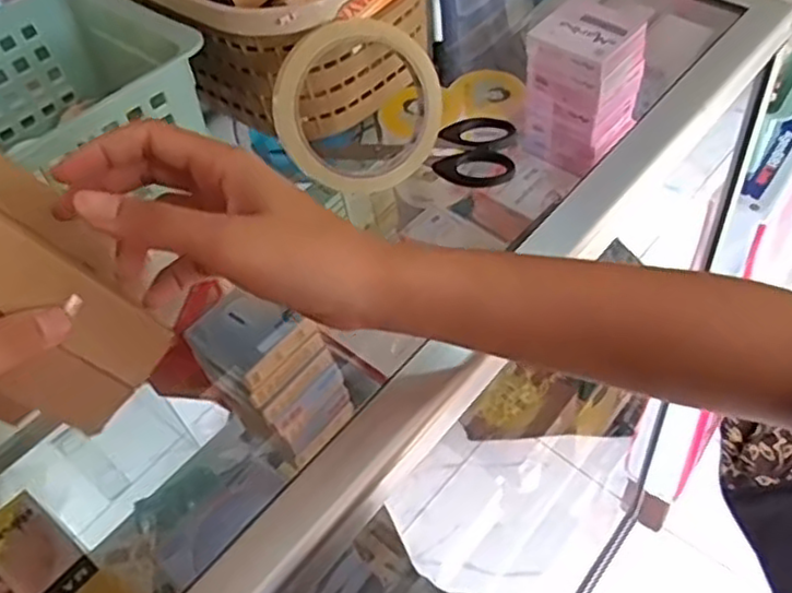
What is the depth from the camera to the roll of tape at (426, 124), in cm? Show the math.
Edge pixels: (357, 18), (357, 195)
True size across the view ~ 10.1 cm
Apparent size = 195 - 18 = 177 px
Focal length ~ 750 px
Depth = focal length * true size / apparent size = 750 * 10.1 / 177 = 42.8 cm
